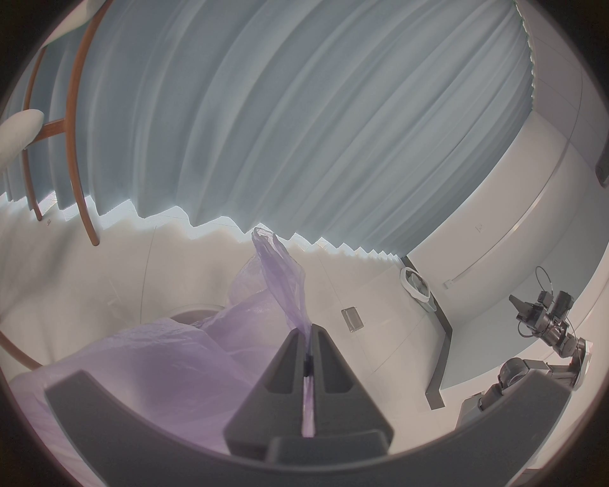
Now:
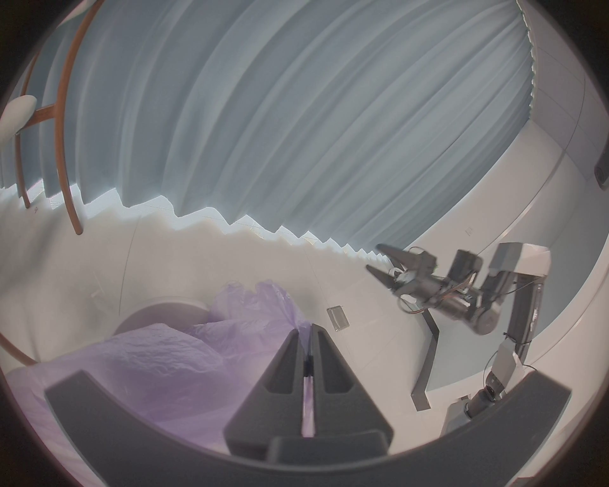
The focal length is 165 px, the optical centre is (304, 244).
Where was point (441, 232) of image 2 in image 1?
[451, 230]
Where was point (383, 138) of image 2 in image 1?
[391, 141]
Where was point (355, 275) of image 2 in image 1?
[367, 276]
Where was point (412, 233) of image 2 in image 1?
[422, 232]
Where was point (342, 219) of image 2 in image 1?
[353, 222]
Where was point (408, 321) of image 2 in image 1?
[421, 320]
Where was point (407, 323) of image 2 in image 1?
[420, 322]
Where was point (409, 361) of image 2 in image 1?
[423, 360]
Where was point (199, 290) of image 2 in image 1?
[219, 297]
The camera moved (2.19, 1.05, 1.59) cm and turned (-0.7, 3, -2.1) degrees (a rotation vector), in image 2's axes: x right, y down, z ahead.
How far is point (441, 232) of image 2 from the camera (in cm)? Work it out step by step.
Match in image 1: (451, 230)
Lens distortion: too large to triangulate
Estimated depth ≈ 153.0 cm
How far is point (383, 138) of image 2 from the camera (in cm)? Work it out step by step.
Match in image 1: (391, 141)
Lens distortion: too large to triangulate
Estimated depth ≈ 58.7 cm
